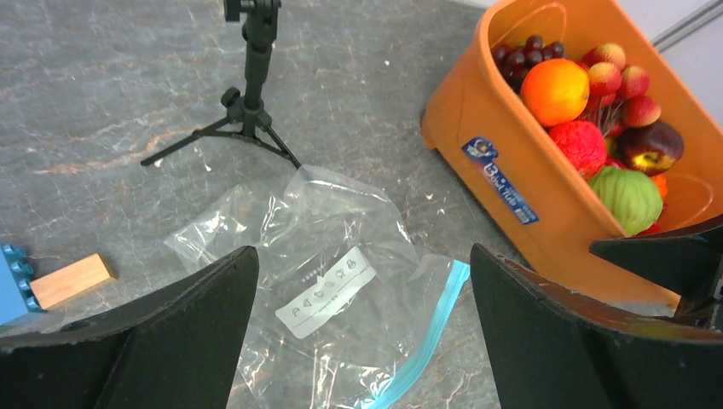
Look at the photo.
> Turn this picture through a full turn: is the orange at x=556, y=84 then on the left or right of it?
Right.
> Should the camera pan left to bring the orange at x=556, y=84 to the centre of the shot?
No.
